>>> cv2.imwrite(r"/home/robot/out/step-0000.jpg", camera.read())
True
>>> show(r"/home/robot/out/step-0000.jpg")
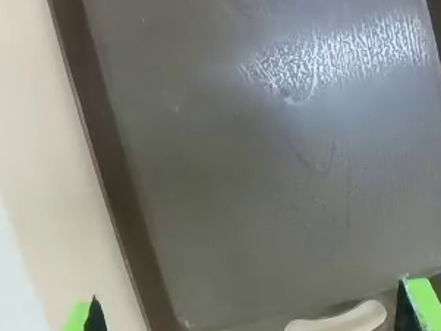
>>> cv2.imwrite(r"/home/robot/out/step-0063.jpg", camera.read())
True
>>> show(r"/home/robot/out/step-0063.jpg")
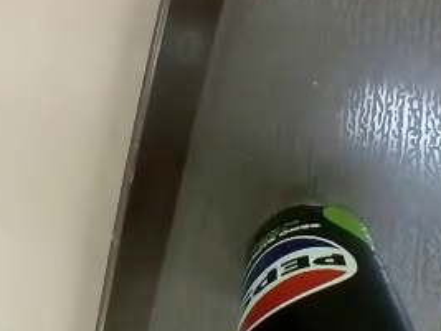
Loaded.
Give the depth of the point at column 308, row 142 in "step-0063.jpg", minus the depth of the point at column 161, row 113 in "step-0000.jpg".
-159mm
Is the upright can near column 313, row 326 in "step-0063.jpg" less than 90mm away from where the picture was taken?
no
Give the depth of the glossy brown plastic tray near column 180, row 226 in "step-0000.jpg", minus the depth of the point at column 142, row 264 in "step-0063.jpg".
166mm
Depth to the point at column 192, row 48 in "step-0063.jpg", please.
214mm
